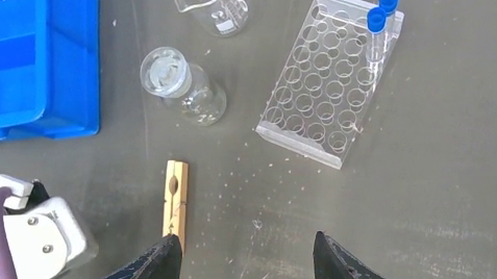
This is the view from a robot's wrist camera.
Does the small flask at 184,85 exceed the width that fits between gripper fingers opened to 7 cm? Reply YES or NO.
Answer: NO.
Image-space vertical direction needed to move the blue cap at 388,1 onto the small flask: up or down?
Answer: Down.
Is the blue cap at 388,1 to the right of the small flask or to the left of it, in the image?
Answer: Right.
